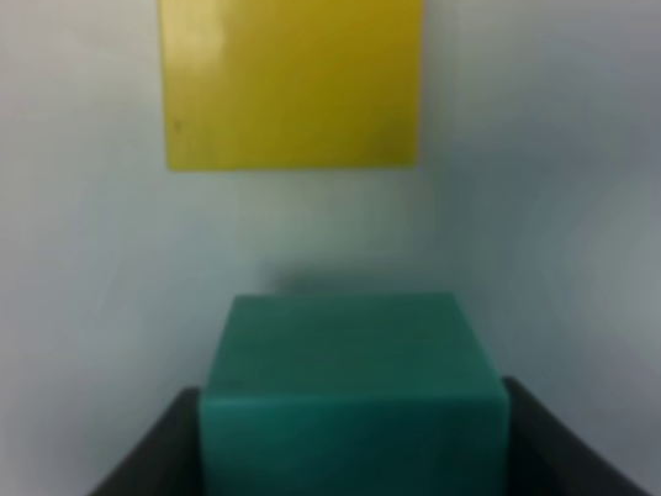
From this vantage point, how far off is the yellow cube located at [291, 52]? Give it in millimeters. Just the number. 117
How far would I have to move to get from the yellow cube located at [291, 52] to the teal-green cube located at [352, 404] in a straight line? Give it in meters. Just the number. 0.054
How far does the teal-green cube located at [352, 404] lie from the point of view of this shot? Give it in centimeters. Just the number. 10.3
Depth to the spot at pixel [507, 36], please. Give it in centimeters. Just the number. 15.3
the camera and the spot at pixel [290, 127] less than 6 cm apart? No.
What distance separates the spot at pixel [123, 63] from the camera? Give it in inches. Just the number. 5.8
